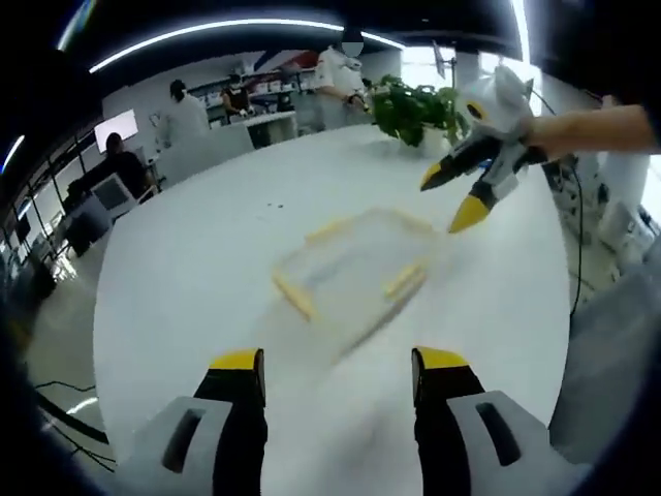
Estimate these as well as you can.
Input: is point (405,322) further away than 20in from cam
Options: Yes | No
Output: No
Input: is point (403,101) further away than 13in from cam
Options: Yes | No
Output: Yes
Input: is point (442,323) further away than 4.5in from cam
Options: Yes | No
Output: Yes
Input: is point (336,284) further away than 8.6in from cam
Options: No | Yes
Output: Yes
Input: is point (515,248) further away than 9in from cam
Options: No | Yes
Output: Yes
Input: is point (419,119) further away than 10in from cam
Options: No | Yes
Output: Yes
